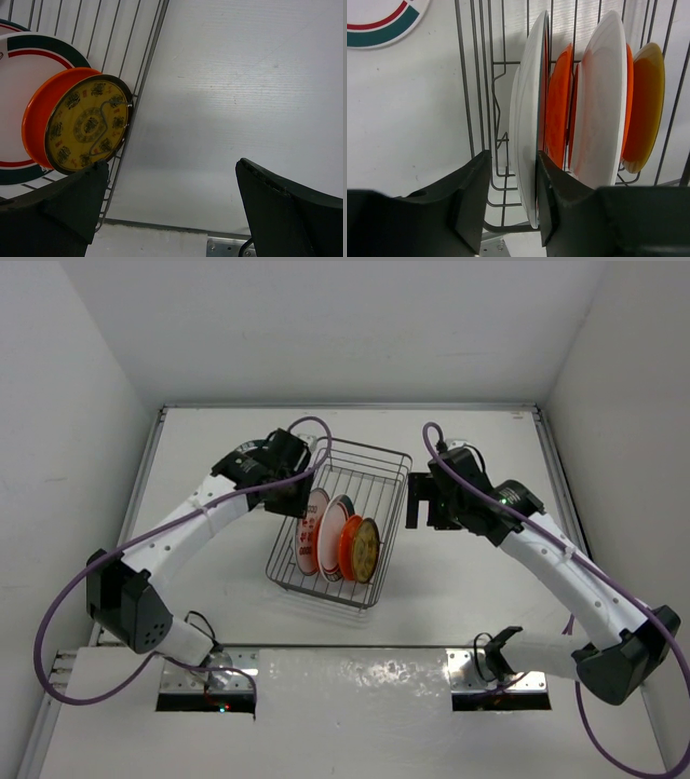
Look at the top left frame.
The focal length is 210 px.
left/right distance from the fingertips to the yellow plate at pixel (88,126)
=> 11.8 cm to the left
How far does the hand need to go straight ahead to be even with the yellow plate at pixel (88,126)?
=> 12.2 cm
